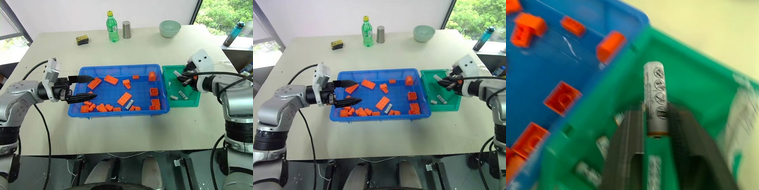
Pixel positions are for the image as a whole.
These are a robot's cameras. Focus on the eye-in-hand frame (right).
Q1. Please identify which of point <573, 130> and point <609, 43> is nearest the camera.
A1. point <573, 130>

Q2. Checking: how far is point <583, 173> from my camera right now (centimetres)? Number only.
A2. 14.4

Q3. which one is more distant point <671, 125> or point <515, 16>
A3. point <515, 16>

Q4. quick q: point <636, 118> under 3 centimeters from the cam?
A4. no

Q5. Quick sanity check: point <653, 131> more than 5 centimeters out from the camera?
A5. yes

